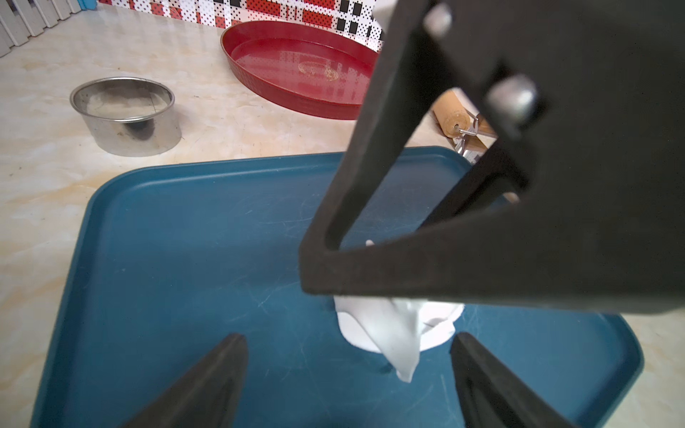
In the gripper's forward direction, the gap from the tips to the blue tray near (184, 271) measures 6 cm.
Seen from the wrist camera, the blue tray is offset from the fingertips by 11 cm left.
